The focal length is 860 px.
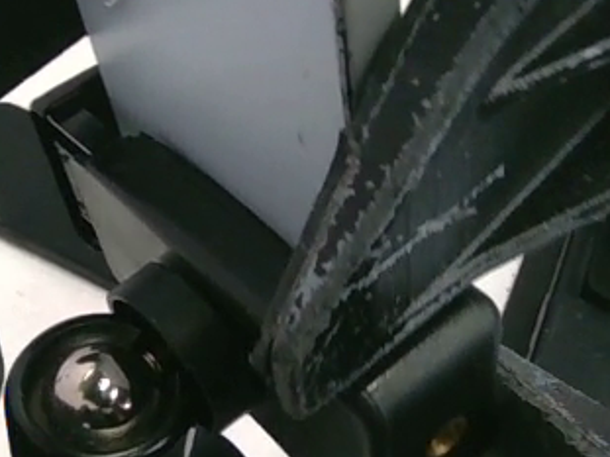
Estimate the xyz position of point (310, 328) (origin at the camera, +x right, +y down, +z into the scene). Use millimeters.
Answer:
(0, 10, 83)

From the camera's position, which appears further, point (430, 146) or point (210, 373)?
point (210, 373)

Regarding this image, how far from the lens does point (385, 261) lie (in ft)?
0.277

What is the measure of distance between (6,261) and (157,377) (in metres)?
0.290

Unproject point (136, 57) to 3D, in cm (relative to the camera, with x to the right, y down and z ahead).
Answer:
(-2.2, -2.2, 11.1)

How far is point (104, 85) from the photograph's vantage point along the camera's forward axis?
0.124m

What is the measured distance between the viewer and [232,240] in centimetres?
10.6

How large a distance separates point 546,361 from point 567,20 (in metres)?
0.339

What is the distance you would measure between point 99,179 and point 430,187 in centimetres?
5.5

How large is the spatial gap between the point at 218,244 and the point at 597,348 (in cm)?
35.4

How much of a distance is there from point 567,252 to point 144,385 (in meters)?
0.386

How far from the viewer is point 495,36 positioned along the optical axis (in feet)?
0.256

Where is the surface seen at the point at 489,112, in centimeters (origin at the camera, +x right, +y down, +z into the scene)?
(1.8, -1.1, 8.6)

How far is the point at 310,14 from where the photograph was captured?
0.080 meters

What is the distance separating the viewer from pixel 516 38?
0.271 feet

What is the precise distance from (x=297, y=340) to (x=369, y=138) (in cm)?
2.1

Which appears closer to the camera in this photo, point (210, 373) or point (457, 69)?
point (457, 69)

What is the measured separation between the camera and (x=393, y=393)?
9.7 centimetres

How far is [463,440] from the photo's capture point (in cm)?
11.2

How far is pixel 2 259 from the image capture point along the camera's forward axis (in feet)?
1.237
